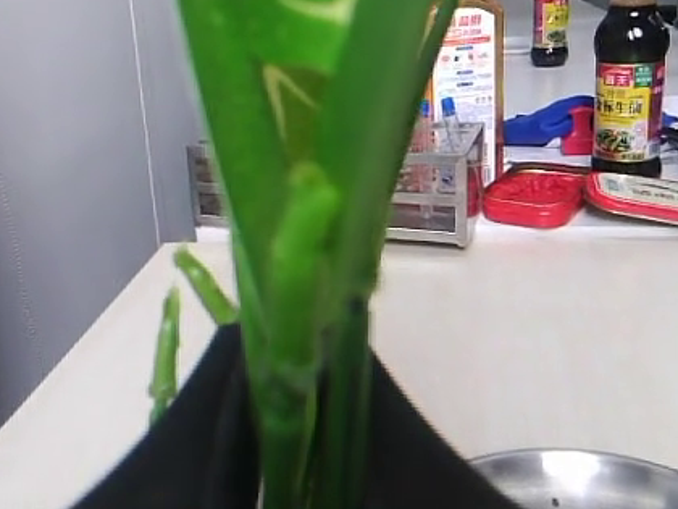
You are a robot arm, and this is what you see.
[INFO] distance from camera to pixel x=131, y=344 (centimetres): 60.2
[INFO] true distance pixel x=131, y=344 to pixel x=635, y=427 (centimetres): 34.6
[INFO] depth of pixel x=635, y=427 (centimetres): 48.6
